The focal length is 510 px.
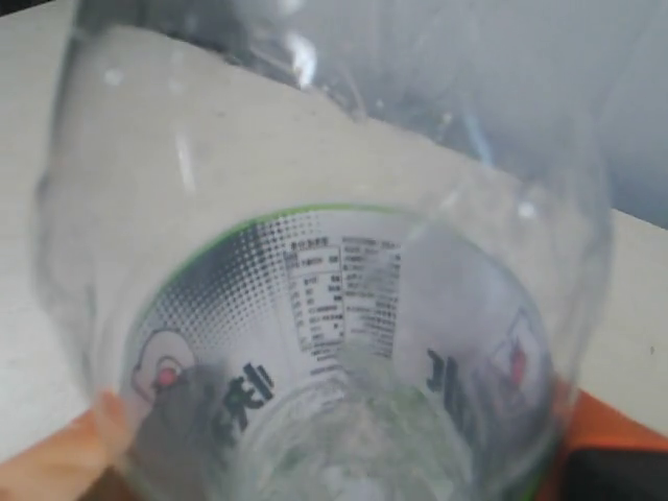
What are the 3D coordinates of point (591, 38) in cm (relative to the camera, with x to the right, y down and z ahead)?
(27.8, -20.6, 55.9)

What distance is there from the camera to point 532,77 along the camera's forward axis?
611 mm

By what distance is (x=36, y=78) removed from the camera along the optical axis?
26.68 inches

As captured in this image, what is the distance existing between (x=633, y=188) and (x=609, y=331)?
0.238m

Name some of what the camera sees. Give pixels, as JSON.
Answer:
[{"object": "clear bottle", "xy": [334, 314]}]

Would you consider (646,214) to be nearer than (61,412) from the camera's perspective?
No

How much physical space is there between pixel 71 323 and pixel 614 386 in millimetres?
442

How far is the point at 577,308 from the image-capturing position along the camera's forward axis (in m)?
0.487

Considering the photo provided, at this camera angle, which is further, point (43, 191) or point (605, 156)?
point (605, 156)

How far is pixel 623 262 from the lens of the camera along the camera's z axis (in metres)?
0.541

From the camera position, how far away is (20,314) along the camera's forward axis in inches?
16.39

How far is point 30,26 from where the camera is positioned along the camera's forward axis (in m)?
0.782

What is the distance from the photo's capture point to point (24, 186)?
526 mm

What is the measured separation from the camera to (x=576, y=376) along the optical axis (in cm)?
43.1

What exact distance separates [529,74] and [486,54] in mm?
55

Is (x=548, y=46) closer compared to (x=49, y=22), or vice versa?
(x=548, y=46)

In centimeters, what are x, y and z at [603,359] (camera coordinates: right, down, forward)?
(23.3, 11.1, 44.6)

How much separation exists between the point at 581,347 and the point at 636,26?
0.331 metres
